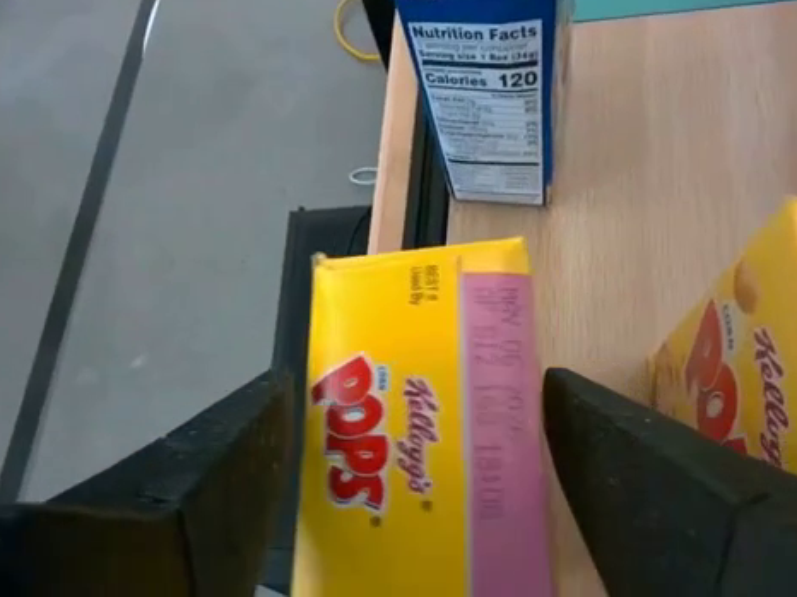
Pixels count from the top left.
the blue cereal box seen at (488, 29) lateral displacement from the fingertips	2.1 cm right
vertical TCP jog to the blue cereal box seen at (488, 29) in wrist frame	7.1 cm up
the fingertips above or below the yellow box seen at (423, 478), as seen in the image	above
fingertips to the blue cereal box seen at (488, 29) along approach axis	6.3 cm
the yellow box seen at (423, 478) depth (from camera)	8.7 cm
